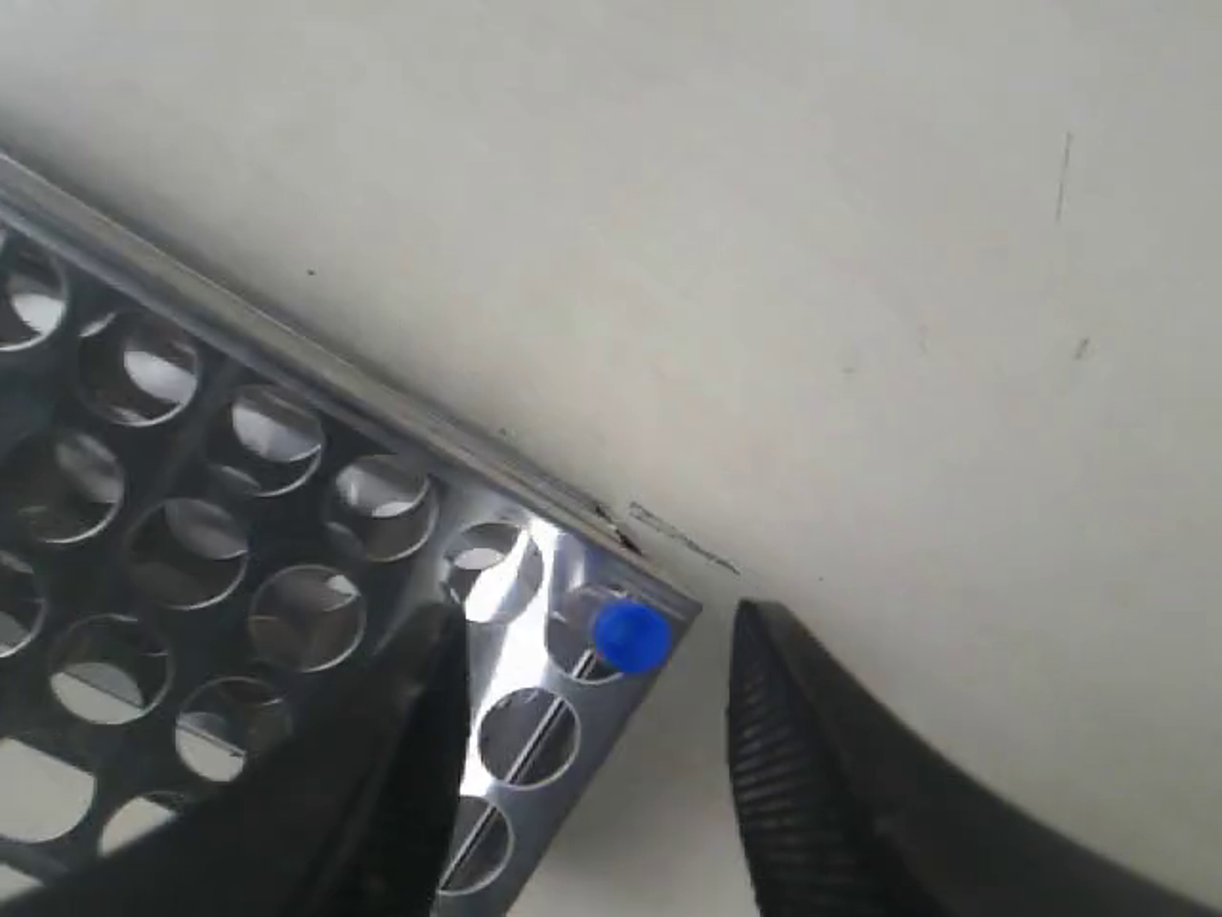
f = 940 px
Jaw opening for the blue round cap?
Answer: around 14 millimetres
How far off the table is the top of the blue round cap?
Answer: around 123 millimetres
